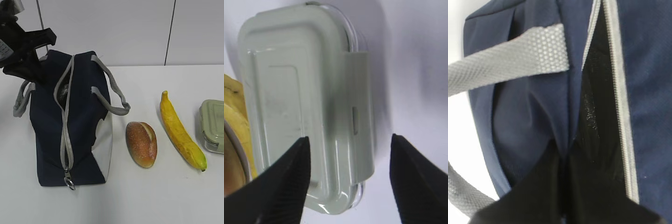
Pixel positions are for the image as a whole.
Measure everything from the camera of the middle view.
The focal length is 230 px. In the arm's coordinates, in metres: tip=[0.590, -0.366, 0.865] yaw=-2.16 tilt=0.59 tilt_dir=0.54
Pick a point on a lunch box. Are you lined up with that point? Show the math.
Lunch box: pixel (301, 107)
Where the gripper would land: (396, 119)
Offset right in the picture ≈ -0.049 m
Offset up in the picture ≈ 0.015 m
Picture right, in the arm's axes = (cos(yaw), sin(yaw)) = (cos(-2.16), sin(-2.16)) = (-0.556, -0.831)
Picture up, in the arm's axes = (-sin(yaw), cos(yaw)) = (0.831, -0.556)
Move = offset right × picture right + offset up × picture up = -0.049 × (-0.556, -0.831) + 0.015 × (0.831, -0.556) = (0.040, 0.032) m
New position = tip + move = (0.590, -0.366) + (0.040, 0.032) = (0.630, -0.334) m
Distance to move = √(0.040² + 0.032²) = 0.051 m
Lined up (within 0.02 m)? 0.051 ≥ 0.02, so no
